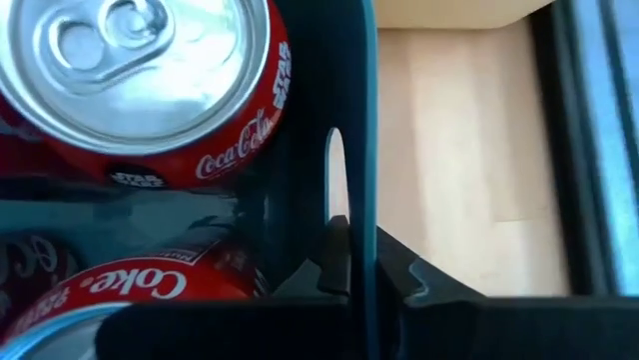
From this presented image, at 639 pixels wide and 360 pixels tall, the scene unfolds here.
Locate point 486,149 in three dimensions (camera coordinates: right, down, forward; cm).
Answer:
(11.5, -2.1, 22.1)

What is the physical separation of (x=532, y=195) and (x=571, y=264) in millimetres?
53

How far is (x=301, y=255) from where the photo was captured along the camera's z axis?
15.2 centimetres

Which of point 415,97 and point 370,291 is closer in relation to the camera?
point 370,291

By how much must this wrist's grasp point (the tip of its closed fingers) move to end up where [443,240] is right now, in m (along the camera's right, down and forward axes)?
(0.070, 0.020, 0.097)

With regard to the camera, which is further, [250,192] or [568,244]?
[568,244]

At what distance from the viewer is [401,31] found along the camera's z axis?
0.219m

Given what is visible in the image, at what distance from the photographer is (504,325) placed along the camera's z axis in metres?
0.034

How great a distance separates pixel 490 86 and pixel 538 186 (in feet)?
0.256

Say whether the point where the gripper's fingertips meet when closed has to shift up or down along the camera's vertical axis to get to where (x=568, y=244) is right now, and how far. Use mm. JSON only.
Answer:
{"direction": "down", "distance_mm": 26}

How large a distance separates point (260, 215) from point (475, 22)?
0.592 feet

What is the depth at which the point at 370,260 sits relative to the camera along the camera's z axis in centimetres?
7.5

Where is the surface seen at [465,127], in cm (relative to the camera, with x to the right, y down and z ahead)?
(10.0, -3.6, 22.0)

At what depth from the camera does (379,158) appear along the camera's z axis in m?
0.205

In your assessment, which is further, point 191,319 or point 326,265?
point 326,265

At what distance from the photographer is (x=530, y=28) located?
238 millimetres

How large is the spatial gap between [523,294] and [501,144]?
0.101 meters

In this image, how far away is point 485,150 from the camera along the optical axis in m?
0.220

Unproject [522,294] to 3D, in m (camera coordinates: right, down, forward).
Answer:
(0.135, 0.076, 0.212)

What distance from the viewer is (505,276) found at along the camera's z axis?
211 mm

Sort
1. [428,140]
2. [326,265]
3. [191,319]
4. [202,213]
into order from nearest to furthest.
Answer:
[191,319], [326,265], [202,213], [428,140]

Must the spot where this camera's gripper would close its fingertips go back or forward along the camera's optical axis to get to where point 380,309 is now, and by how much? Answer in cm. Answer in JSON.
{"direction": "back", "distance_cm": 3.8}

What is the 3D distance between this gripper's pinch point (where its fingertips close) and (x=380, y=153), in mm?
107

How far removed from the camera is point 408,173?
208 mm

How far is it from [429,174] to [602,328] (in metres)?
0.182

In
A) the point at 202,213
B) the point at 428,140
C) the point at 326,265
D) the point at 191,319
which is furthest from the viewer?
the point at 428,140
